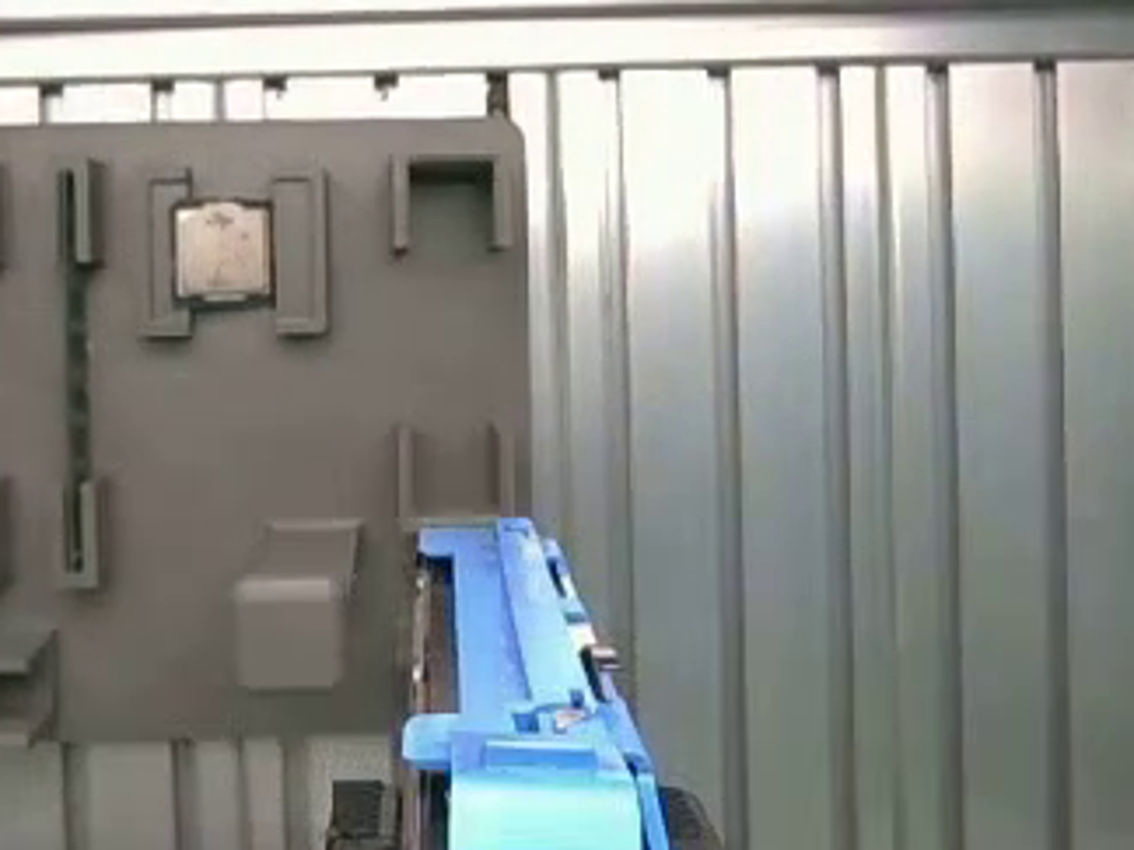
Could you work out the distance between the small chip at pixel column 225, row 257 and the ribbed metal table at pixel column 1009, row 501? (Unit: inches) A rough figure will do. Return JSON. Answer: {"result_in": 12}
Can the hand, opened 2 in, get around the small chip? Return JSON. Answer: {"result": true}
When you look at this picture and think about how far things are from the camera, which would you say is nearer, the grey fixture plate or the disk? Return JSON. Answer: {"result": "disk"}
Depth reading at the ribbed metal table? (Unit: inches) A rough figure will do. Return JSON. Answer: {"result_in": 20}
